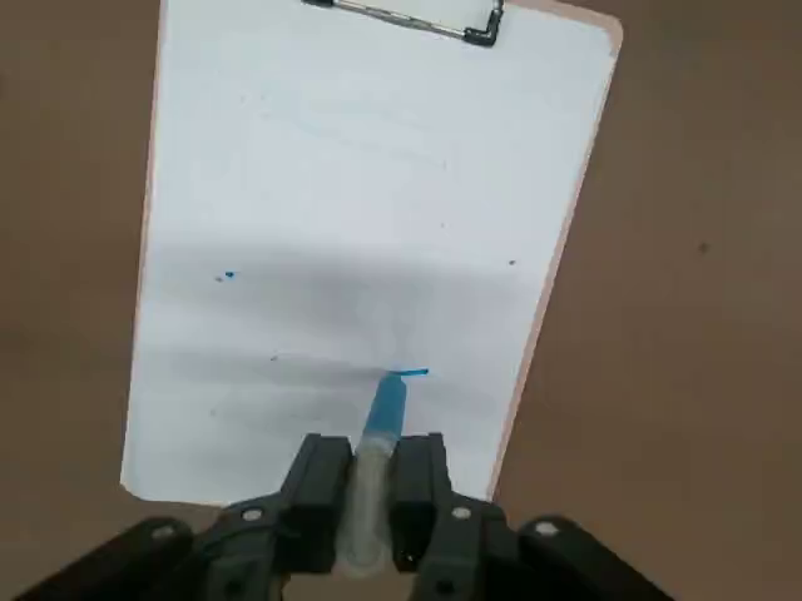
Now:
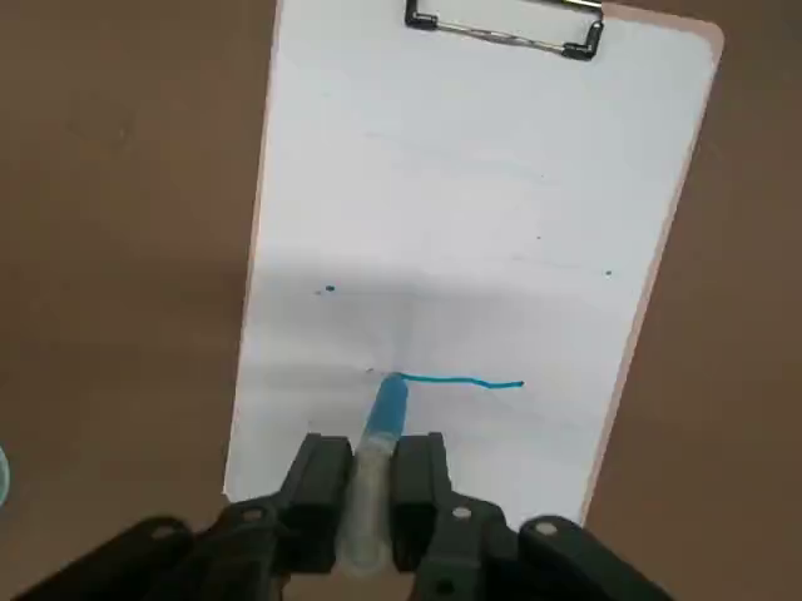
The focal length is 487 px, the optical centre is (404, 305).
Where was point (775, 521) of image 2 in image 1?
[670, 498]
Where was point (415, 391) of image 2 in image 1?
[321, 377]
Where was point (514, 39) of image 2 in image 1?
[413, 22]
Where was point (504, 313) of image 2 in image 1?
[409, 300]
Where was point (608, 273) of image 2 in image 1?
[511, 263]
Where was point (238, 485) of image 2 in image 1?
[140, 479]
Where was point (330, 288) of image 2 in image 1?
[230, 274]
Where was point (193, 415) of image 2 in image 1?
[89, 403]
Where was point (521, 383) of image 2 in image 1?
[426, 371]
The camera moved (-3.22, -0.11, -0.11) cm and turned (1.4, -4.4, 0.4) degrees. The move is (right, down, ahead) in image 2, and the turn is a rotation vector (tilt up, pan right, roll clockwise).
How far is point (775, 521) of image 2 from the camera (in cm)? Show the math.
Same point in image 1: (670, 498)
Lens distortion: small
With the camera's turn undone = (670, 498) rotated by (-1.4, 4.4, -0.4) degrees = (725, 519)
Parallax in x = 725 - 775 = -50 px
Pixels from centre = 725 - 404 = 321 px
Depth = (focal length · move right - pixels from centre · move ahead) / parallax = (487 · (-3.22) - 321 · (-0.11)) / (-50) = (-1568.14 - (-35.31)) / (-50) = -1532.83 / (-50) = 30.7 cm
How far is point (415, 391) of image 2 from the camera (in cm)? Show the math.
Same point in image 1: (321, 377)
Lens distortion: small
With the camera's turn undone = (321, 377) rotated by (-1.4, 4.4, -0.4) degrees = (359, 389)
Parallax in x = 359 - 415 = -56 px
Pixels from centre = 359 - 404 = -45 px
Depth = (focal length · move right - pixels from centre · move ahead) / parallax = (487 · (-3.22) - (-45) · (-0.11)) / (-56) = (-1568.14 - 4.95) / (-56) = -1573.09 / (-56) = 28.1 cm
